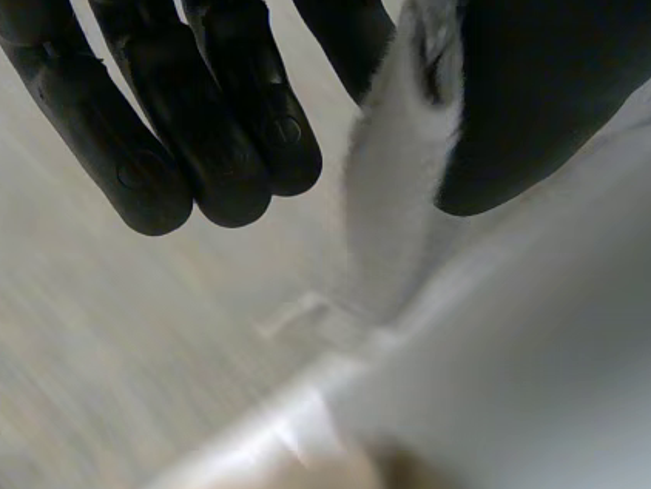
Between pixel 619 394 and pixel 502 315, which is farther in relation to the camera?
pixel 502 315

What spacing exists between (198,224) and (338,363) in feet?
0.59

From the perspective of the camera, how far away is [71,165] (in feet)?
1.57

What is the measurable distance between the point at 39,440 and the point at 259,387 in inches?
7.56

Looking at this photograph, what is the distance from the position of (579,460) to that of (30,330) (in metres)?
0.41

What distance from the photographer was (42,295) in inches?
19.19

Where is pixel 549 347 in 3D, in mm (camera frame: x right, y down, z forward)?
(142, 66, 391)

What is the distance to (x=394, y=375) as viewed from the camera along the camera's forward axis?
477mm

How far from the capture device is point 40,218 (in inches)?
18.87

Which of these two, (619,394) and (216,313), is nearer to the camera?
(619,394)

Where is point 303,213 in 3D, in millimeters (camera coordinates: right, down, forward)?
(-20, -28, 540)

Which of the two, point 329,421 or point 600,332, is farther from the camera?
point 329,421

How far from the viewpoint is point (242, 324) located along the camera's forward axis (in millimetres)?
539

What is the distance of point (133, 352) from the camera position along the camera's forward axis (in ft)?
1.69

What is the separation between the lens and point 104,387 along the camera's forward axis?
0.51 meters

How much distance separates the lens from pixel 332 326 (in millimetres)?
564

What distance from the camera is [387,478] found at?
11.51 inches

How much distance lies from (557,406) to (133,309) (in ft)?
1.11

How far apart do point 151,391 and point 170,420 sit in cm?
3.2

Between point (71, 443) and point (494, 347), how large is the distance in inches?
14.12

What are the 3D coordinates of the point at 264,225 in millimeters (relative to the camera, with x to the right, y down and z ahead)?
(-54, -16, 531)
